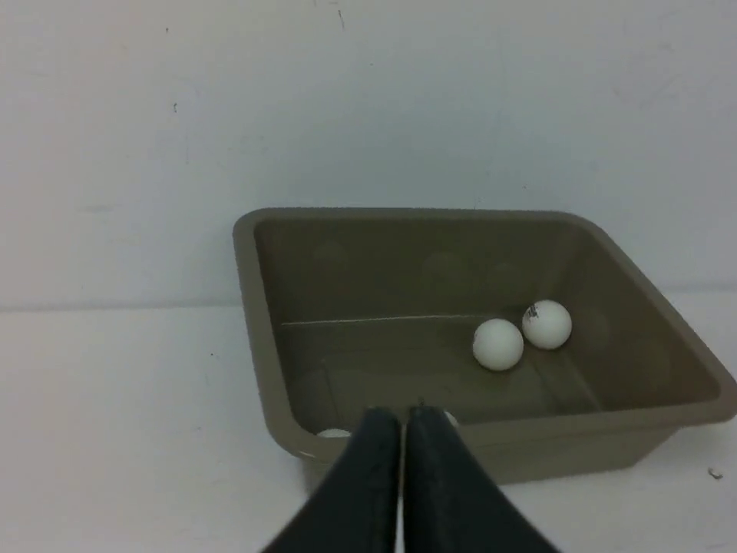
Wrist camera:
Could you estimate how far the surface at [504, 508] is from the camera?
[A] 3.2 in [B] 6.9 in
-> [A]
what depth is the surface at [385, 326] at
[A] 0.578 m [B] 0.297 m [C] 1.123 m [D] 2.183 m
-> [A]
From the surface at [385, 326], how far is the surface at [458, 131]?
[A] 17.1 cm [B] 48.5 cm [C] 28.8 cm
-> [A]
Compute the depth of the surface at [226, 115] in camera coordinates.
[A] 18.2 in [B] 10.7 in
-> [A]
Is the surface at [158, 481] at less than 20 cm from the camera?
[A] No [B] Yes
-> [A]
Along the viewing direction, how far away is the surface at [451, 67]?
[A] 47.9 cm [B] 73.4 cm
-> [A]
